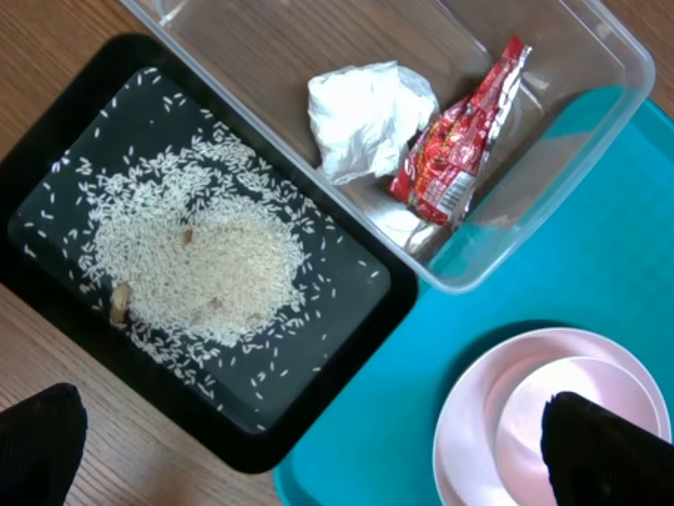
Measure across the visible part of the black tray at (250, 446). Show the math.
Real size ≈ 27.6 cm
Edge pixels: (35, 125), (339, 388)
Size in pixels = √((339 − 35)² + (388 − 125)²) = 402 px
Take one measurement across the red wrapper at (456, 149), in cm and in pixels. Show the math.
Real size ≈ 13.4 cm
Edge pixels: (419, 215), (518, 41)
Size in pixels = √((518 − 419)² + (215 − 41)²) = 200 px
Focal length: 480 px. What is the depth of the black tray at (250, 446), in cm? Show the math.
Depth = focal length × real size / size in pixels = 480 × 27.6 / 402 = 33.0 cm
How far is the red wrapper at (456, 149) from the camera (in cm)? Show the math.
Depth = focal length × real size / size in pixels = 480 × 13.4 / 200 = 32.2 cm
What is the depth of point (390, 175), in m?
0.346
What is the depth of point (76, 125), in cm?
33.8
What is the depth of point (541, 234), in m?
0.374
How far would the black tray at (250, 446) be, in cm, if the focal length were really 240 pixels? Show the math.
Depth = focal length × real size / size in pixels = 240 × 27.6 / 402 = 16.5 cm
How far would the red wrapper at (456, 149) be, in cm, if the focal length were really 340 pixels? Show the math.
Depth = focal length × real size / size in pixels = 340 × 13.4 / 200 = 22.8 cm
